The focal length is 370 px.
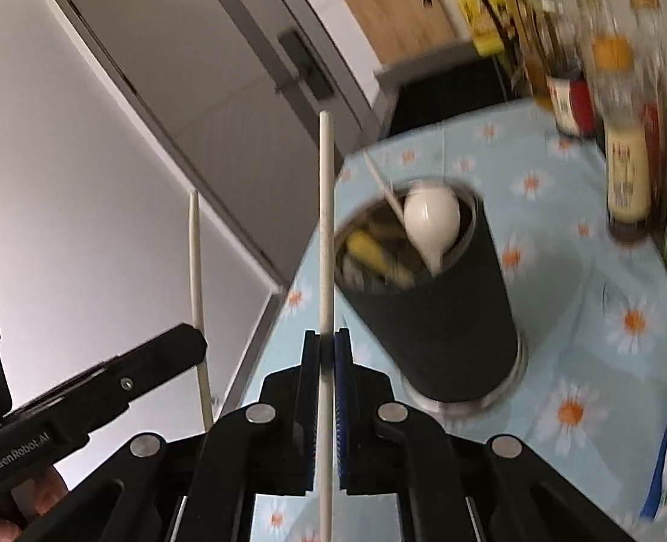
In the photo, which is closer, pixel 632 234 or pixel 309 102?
pixel 632 234

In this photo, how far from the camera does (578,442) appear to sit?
0.206 metres

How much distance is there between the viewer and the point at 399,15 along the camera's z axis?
0.869m

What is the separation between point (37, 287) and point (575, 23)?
5.157 feet

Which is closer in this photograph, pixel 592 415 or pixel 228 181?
pixel 592 415

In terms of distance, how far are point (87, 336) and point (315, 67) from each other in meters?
1.275

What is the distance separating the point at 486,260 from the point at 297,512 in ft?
0.873

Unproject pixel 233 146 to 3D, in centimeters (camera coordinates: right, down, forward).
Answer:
(-41.5, -51.0, 142.2)

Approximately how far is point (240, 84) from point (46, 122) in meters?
0.819

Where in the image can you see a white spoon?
(430, 219)

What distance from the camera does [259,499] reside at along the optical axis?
0.306m

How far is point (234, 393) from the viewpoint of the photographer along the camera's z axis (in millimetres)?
1682

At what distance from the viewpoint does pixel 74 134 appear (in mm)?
1154

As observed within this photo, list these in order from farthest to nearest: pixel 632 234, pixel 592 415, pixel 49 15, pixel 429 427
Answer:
pixel 49 15 → pixel 632 234 → pixel 592 415 → pixel 429 427

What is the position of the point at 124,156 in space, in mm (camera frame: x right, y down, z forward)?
(-911, -487, 1364)

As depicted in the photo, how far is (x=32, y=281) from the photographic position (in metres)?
0.987

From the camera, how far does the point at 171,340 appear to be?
0.473ft

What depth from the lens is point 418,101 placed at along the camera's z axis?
984 mm
